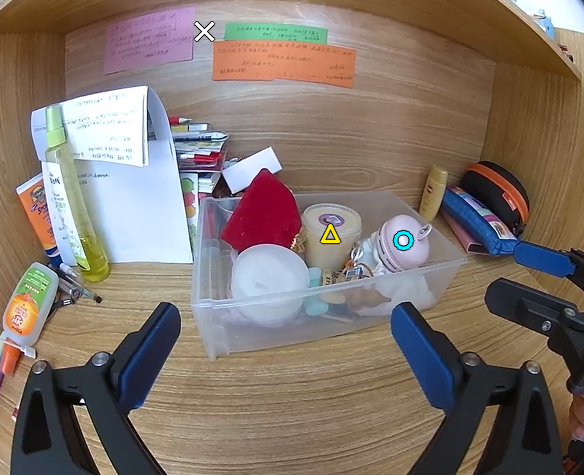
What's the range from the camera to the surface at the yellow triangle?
The range from the camera to the surface at the yellow triangle is 258 millimeters.
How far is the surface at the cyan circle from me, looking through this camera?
The surface at the cyan circle is at a depth of 243 millimeters.
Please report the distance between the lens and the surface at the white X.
The surface at the white X appears at a camera distance of 254 millimeters.
